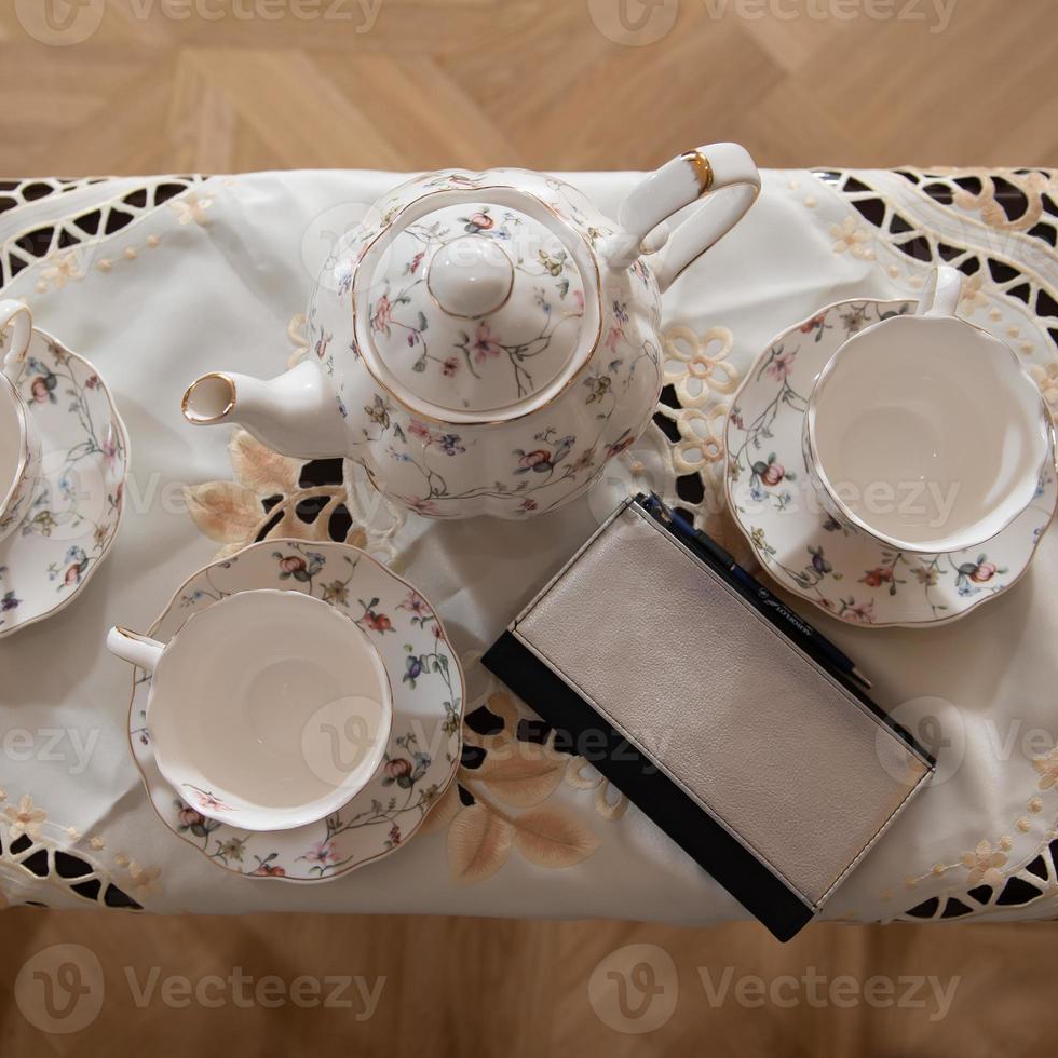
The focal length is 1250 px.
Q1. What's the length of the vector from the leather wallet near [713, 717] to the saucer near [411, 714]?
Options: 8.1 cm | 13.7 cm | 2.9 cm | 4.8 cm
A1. 13.7 cm

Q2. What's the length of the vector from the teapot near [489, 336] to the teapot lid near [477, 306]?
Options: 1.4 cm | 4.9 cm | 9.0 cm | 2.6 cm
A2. 1.4 cm

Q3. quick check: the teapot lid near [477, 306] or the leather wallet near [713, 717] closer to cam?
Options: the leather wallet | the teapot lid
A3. the teapot lid

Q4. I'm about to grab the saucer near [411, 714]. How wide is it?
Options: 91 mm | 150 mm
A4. 150 mm

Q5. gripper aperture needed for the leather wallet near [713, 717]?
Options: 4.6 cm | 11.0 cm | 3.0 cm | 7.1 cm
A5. 11.0 cm

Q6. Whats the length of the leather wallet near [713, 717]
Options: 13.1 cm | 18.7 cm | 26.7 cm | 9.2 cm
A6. 18.7 cm

